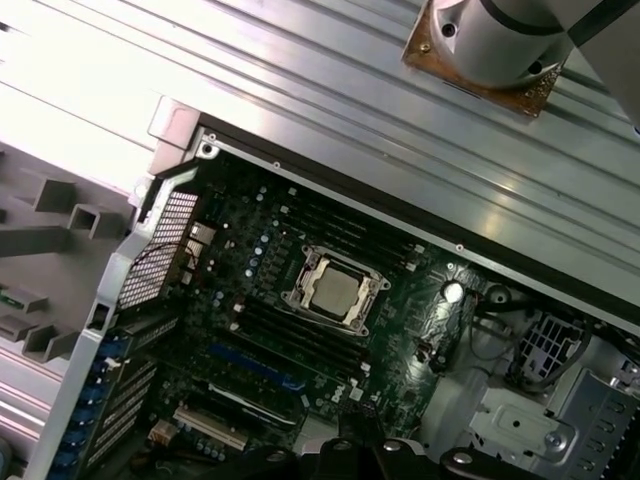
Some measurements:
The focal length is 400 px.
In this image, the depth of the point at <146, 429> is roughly 42.4 cm.
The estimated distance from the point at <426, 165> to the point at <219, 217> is 22.6 cm.
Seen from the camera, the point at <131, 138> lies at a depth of 43.5 cm.
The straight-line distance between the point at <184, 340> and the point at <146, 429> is 11.3 cm.
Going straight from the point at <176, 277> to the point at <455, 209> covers 30.1 cm.
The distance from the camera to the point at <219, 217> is 42.0 cm.
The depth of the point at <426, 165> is 42.1 cm.
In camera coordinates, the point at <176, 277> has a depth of 40.8 cm.
